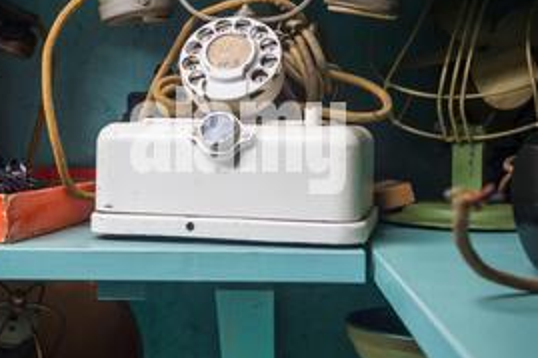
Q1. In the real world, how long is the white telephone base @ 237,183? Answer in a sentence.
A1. Lengthwise, the white telephone base @ 237,183 comes in at around 205 mm.

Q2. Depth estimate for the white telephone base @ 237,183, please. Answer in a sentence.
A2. Seen from the camera, the white telephone base @ 237,183 lies at a depth of 991 mm.

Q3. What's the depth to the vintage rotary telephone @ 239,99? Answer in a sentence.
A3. Measured from the camera, the vintage rotary telephone @ 239,99 is 1032 mm away.

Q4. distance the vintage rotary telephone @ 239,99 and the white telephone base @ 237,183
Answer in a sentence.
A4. A straight line from the vintage rotary telephone @ 239,99 to the white telephone base @ 237,183 would be 76 mm long.

